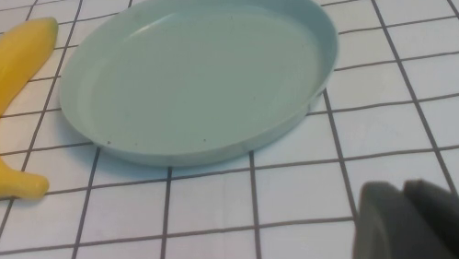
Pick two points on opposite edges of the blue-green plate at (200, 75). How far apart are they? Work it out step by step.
Physical size: about 19.4 cm
Opposite edges: (63, 109), (337, 40)
Apparent size = sqrt((337 - 63)^2 + (109 - 40)^2) = 283 px
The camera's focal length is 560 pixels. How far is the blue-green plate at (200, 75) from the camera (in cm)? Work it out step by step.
Distance = focal length * physical size / apparent size = 560 * 19.4 / 283 = 38.4 cm
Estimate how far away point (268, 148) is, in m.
0.340
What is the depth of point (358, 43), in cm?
40.1
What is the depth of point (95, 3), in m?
0.532
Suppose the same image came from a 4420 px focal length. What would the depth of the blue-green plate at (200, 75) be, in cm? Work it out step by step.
Distance = focal length * physical size / apparent size = 4420 * 19.4 / 283 = 303.0 cm
